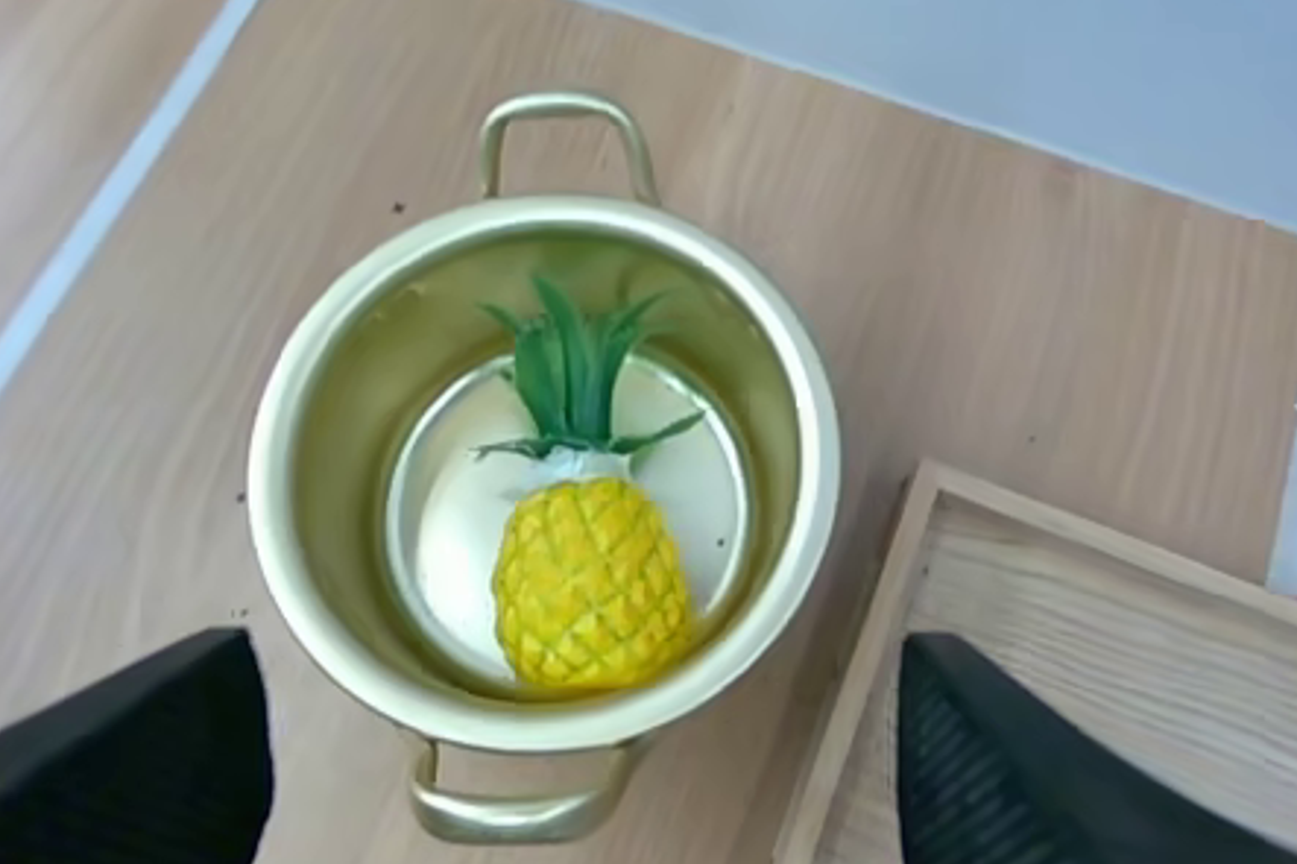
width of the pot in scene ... 7 inches
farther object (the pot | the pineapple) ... The pot
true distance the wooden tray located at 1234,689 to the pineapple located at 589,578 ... 8 inches
